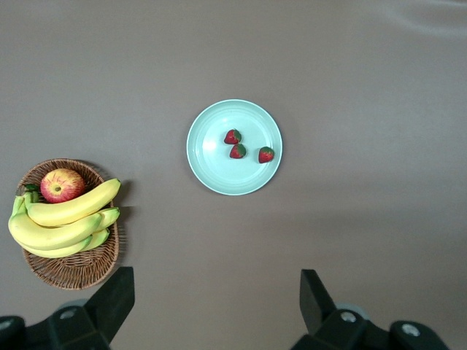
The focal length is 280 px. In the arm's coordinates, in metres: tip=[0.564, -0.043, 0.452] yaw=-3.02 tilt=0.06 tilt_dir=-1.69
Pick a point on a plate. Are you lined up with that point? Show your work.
Plate: at (229, 176)
Going straight down, the gripper lands at: (228, 201)
Gap right in the picture ≈ 0.003 m
Gap up in the picture ≈ 0.053 m
Picture right, in the arm's axes = (cos(yaw), sin(yaw)) = (cos(-3.02), sin(-3.02)) = (-0.993, -0.121)
Picture up, in the arm's axes = (-sin(yaw), cos(yaw)) = (0.121, -0.993)
Move = gap right × picture right + gap up × picture up = 0.003 × (-0.993, -0.121) + 0.053 × (0.121, -0.993) = (0.003, -0.053) m
Goal = tip + move = (0.564, -0.043) + (0.003, -0.053) = (0.567, -0.096) m
Length of the move = √(0.003² + (-0.053)²) = 0.053 m
Lined up (within 0.02 m)? 0.053 ≥ 0.02, so no
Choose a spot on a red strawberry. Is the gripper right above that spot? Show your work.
Red strawberry: at (266, 152)
Going straight down, the gripper lands at: (228, 201)
Gap right in the picture ≈ 0.081 m
Gap up in the picture ≈ 0.101 m
Picture right, in the arm's axes = (cos(yaw), sin(yaw)) = (cos(-3.02), sin(-3.02)) = (-0.993, -0.121)
Picture up, in the arm's axes = (-sin(yaw), cos(yaw)) = (0.121, -0.993)
Move = gap right × picture right + gap up × picture up = 0.081 × (-0.993, -0.121) + 0.101 × (0.121, -0.993) = (-0.068, -0.110) m
Goal = tip + move = (0.564, -0.043) + (-0.068, -0.110) = (0.496, -0.153) m
Length of the move = √((-0.068)² + (-0.110)²) = 0.129 m
Lined up (within 0.02 m)? 0.129 ≥ 0.02, so no
